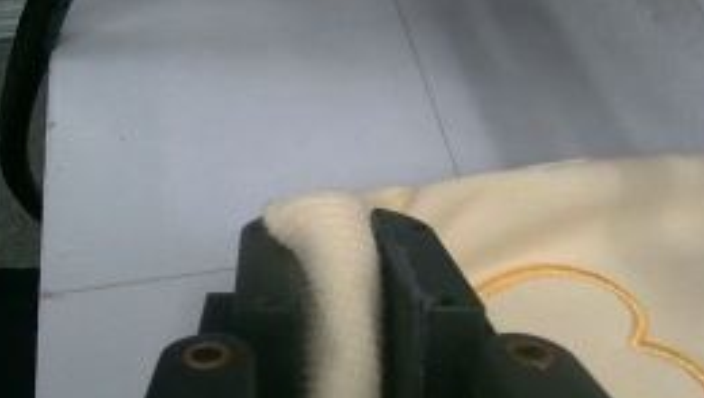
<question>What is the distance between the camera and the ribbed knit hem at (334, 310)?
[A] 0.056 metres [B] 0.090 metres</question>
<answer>B</answer>
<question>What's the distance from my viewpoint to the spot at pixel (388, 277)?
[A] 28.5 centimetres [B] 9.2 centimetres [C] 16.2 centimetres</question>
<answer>B</answer>
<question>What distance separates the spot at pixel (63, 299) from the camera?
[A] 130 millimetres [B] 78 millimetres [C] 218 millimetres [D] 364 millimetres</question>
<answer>A</answer>
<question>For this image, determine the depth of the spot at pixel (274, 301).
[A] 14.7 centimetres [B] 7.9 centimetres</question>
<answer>B</answer>
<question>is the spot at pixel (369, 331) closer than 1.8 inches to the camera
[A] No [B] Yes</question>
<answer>A</answer>
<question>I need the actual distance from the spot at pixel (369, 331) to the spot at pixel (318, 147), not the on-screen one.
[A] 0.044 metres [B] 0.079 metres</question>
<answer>B</answer>
